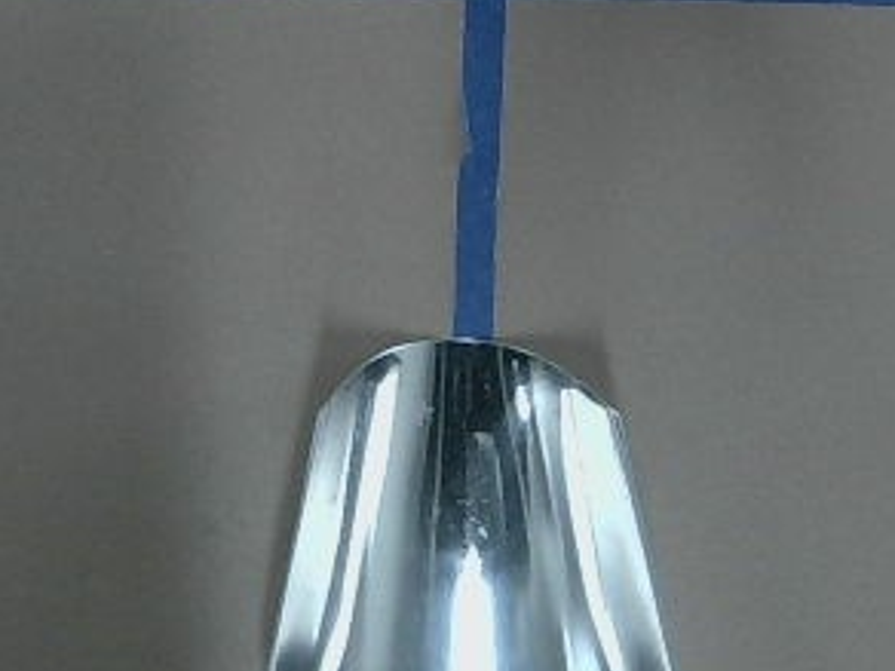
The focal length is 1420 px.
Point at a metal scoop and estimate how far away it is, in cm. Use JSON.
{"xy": [473, 669], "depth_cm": 32.2}
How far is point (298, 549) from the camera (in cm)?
33.8
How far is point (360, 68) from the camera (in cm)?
34.7
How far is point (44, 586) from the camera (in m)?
0.35
